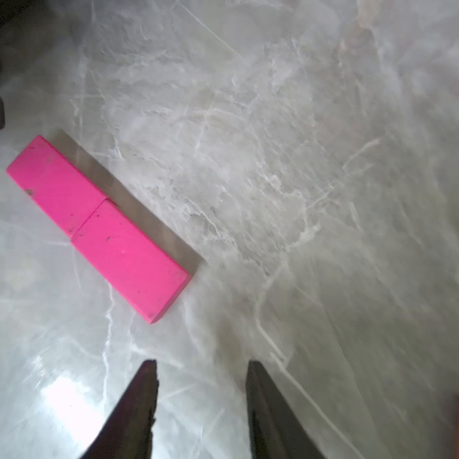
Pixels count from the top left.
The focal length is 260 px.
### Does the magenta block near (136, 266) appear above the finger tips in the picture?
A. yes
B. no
A

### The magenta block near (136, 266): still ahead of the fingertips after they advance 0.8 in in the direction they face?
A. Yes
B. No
A

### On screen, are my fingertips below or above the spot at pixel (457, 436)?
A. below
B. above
B

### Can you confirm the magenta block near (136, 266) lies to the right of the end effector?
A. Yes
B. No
B

